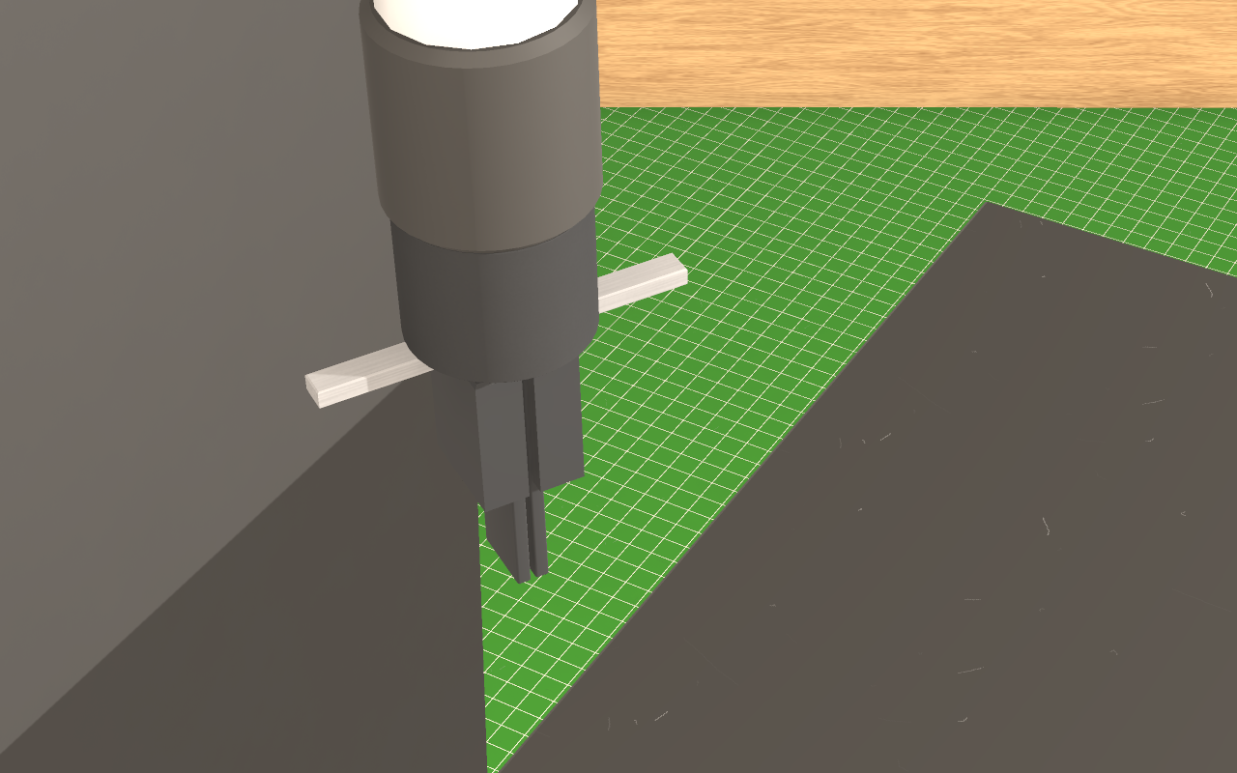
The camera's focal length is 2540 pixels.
Operator: Hey, which is nearer the camera, the surface at (145, 451) or the surface at (371, 664)? Answer in a sentence.
Robot: The surface at (145, 451) is closer to the camera.
Operator: How far do you reckon the surface at (587, 355) is from the surface at (1110, 329) (meters)? Answer in a sentence.
Robot: My estimate is 1.43 m.
Operator: In this photo, does the surface at (652, 267) lie less than 1 m from the point the shot was taken from? Yes or no?
Robot: Yes
Operator: Which object, the surface at (417, 464) or the surface at (1110, 329), has more distance to the camera? Answer in a sentence.
Robot: The surface at (417, 464) is further away.
Operator: The surface at (417, 464) is how far from the surface at (371, 664) (meters)? Tell me briefly.
Robot: About 0.13 m.
Operator: Of the surface at (587, 355) and the surface at (442, 271), which lies nearer to the camera? Tell me briefly.
Robot: The surface at (442, 271), by the look of it.
